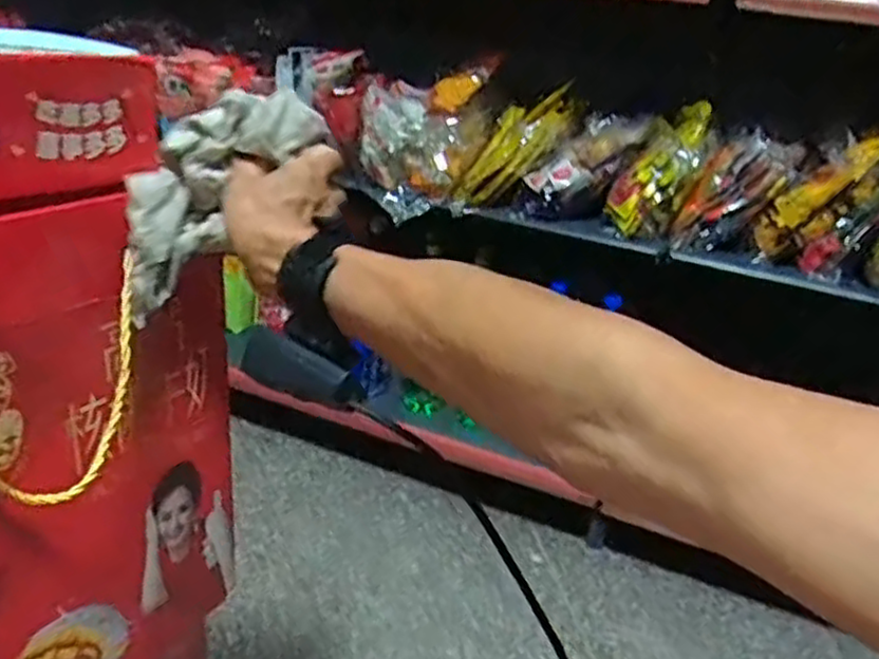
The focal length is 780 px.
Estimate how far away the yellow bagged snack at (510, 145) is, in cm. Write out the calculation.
Edge pixels: (452, 197), (569, 91)
Real size ≈ 27.9 cm
Apparent size = √((569 - 452)² + (197 - 91)²) = 158 px
Depth = focal length · real size / apparent size = 780 · 27.9 / 158 = 137.7 cm
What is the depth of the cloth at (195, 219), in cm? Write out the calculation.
Edge pixels: (326, 121), (132, 317)
Real size ≈ 18.5 cm
Apparent size = √((326 - 132)² + (317 - 121)²) = 276 px
Depth = focal length · real size / apparent size = 780 · 18.5 / 276 = 52.3 cm
